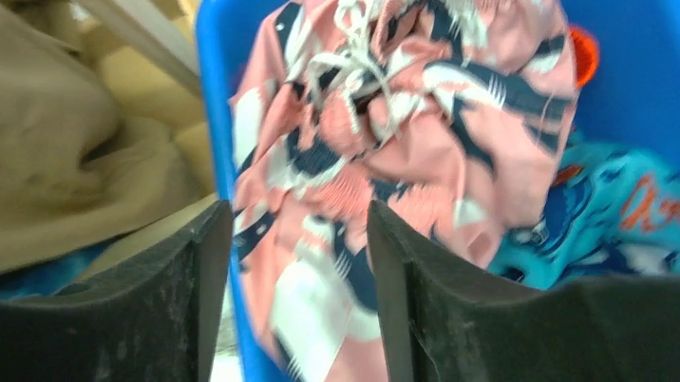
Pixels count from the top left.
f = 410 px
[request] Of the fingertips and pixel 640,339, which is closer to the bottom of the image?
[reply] Pixel 640,339
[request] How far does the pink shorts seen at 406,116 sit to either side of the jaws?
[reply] Right 6.0 centimetres
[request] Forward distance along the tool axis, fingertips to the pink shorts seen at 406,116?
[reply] Roughly 9.9 centimetres
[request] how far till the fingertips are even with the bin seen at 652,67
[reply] Roughly 12.6 centimetres
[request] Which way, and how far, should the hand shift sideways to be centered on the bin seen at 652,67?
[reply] Right 21.8 centimetres
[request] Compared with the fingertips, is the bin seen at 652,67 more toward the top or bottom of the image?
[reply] Top
